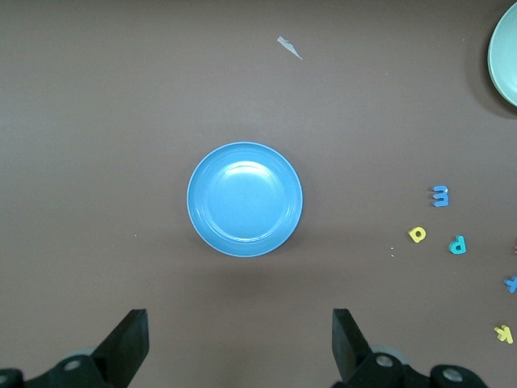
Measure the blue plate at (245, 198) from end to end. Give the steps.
Real span ≈ 19.7 cm
Edge pixels: (187, 199), (302, 199)
Apparent span = 302 − 187 = 115 px
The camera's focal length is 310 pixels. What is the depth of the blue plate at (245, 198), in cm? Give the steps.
Distance from the camera = focal length × real span / apparent span = 310 × 19.7 / 115 = 53.1 cm
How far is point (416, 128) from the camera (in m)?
0.540
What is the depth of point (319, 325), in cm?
57.5
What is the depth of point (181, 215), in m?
0.563
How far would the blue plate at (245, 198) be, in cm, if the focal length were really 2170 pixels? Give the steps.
Distance from the camera = focal length × real span / apparent span = 2170 × 19.7 / 115 = 371.7 cm
